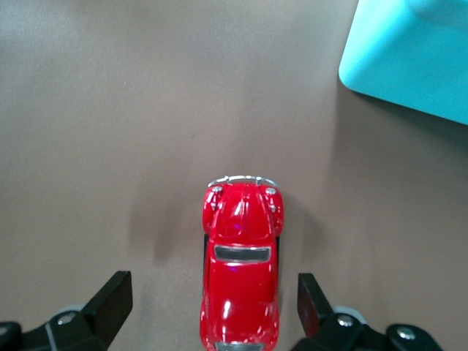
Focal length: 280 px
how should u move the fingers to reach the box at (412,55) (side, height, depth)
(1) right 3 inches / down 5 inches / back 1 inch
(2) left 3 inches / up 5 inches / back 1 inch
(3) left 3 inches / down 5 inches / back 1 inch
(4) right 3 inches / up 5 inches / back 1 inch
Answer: (4) right 3 inches / up 5 inches / back 1 inch
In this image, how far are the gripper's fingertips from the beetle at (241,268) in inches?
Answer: 1 inch
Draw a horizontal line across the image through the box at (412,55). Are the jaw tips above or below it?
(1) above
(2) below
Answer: (2) below
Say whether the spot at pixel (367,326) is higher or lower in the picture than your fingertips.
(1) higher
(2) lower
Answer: (2) lower
